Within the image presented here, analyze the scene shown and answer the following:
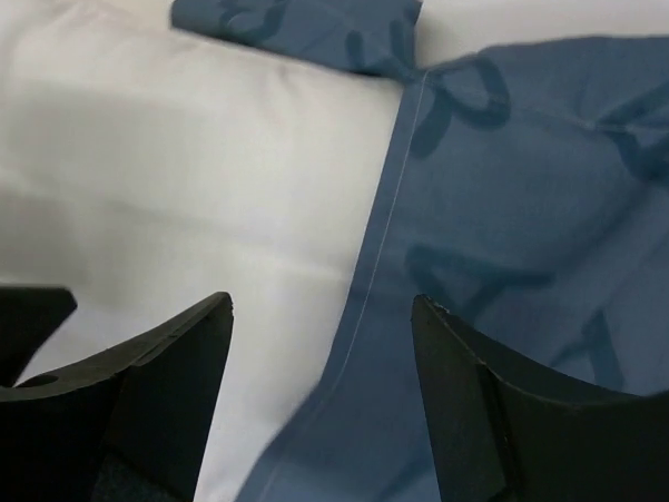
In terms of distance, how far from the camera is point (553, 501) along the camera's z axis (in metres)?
0.06

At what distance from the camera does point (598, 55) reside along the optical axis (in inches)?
8.52

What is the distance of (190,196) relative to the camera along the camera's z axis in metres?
0.22

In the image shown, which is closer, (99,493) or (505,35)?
(99,493)

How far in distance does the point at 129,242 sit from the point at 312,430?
13.1cm

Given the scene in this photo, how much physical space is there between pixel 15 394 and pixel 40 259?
0.631 ft

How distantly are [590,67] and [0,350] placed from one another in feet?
0.95

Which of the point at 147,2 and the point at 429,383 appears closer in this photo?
the point at 429,383

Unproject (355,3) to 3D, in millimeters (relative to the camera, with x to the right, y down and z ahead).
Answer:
(13, -152, 266)

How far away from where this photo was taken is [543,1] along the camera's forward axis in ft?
0.89

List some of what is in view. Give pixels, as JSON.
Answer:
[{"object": "pillowcase", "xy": [505, 207]}, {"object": "pillow", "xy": [184, 151]}]

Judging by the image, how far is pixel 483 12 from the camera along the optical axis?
10.78 inches

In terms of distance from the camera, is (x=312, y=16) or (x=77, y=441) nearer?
(x=77, y=441)

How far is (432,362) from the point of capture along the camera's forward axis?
0.373ft

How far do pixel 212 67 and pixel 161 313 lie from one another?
0.13 metres

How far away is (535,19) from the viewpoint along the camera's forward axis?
10.69 inches

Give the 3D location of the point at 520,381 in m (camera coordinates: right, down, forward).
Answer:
(0.033, 0.023, 0.076)

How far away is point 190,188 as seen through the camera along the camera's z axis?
0.716ft
